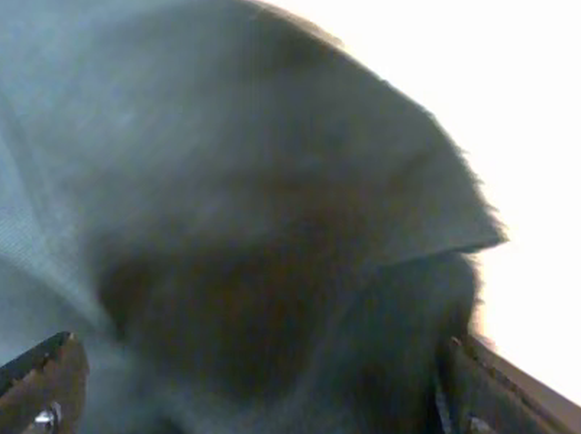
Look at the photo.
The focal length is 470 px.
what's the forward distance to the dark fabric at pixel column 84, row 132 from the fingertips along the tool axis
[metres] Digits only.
0.061

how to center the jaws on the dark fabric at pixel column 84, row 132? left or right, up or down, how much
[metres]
left by 0.052; up by 0.028

